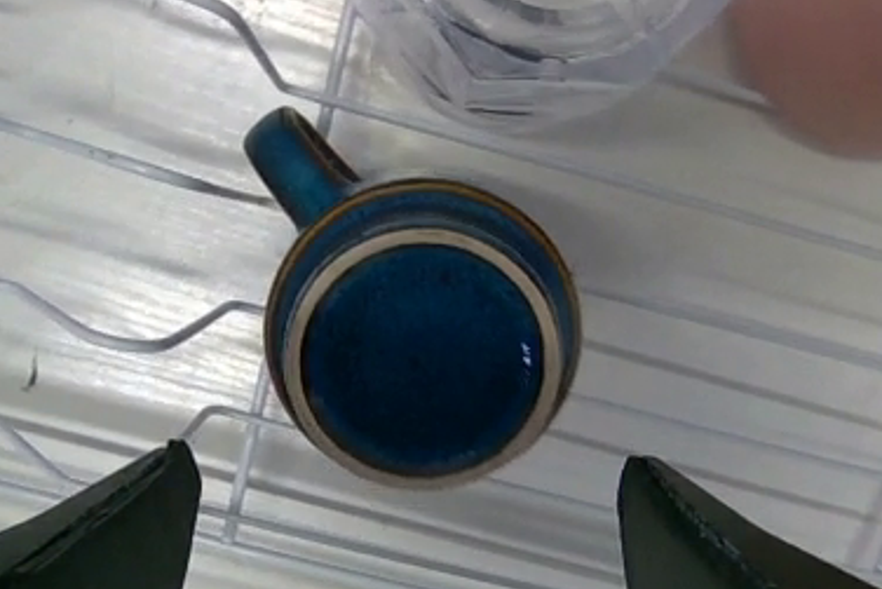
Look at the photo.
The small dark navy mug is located thirty millimetres from the end effector's fingertips.
